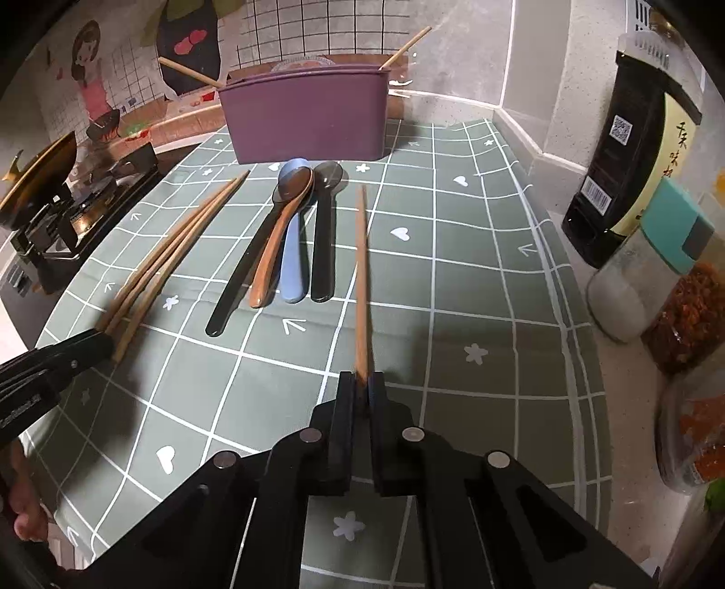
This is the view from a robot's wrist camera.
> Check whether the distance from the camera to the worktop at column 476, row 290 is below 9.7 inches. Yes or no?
Yes.
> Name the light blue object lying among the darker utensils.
a spoon
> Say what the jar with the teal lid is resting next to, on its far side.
a dark bottle with a yellow label
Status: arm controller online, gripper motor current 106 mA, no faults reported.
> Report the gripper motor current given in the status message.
The gripper motor current is 106 mA.
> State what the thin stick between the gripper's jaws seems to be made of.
wood
